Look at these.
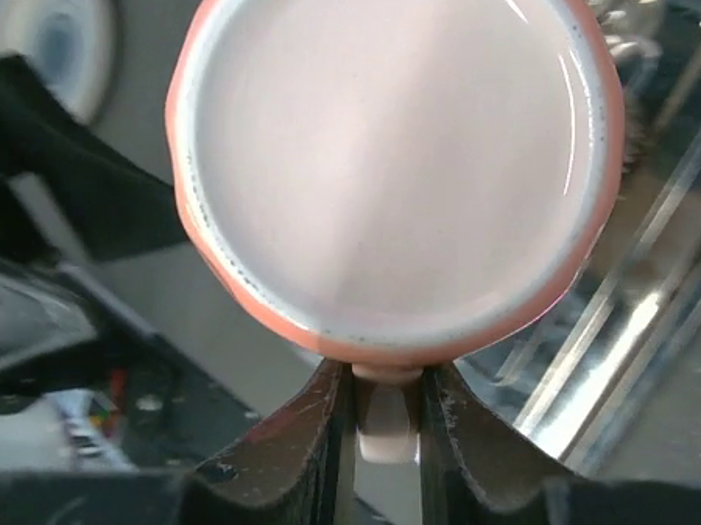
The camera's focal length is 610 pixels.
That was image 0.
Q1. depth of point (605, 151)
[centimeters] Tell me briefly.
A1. From the lens, point (605, 151) is about 9.6 cm away.

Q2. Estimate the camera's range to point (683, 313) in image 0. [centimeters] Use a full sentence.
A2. The picture puts point (683, 313) in image 0 at a depth of 28.5 cm.

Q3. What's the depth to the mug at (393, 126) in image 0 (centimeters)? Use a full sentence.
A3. The z-distance from the camera to the mug at (393, 126) in image 0 is 9.9 cm.

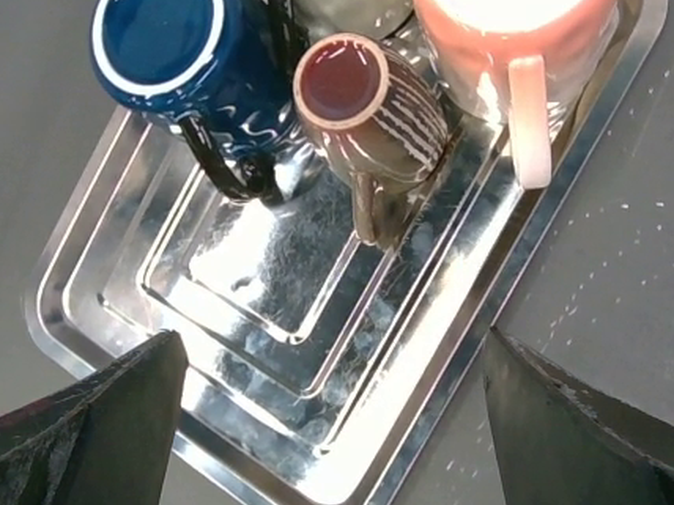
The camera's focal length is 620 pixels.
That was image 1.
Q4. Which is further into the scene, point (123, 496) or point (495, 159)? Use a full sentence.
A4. Of point (123, 496) and point (495, 159), the one farther from the camera is point (495, 159).

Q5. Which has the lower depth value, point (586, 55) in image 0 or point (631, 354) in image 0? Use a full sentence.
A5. From the camera's viewpoint, the closer of point (586, 55) in image 0 and point (631, 354) in image 0 is point (586, 55) in image 0.

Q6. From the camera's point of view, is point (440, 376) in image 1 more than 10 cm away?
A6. yes

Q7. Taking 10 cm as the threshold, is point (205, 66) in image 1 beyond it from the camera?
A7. yes

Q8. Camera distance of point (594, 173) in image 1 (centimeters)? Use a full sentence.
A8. From the look of it, point (594, 173) in image 1 is 30.6 cm from the camera.

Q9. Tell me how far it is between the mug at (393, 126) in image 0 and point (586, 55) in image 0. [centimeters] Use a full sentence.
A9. In the real scene, the mug at (393, 126) in image 0 and point (586, 55) in image 0 are separated by 3.3 cm, point to point.

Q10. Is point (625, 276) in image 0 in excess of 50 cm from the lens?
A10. no

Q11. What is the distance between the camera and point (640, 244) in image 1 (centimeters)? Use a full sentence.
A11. From the look of it, point (640, 244) in image 1 is 29.6 cm from the camera.

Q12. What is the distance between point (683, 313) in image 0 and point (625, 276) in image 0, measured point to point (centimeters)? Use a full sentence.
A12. Taking depth into account, point (683, 313) in image 0 and point (625, 276) in image 0 are 3.3 cm apart.

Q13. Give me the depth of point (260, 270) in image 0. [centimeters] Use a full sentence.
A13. The range from the camera to point (260, 270) in image 0 is 10.4 cm.

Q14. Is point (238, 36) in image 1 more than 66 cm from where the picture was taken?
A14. no

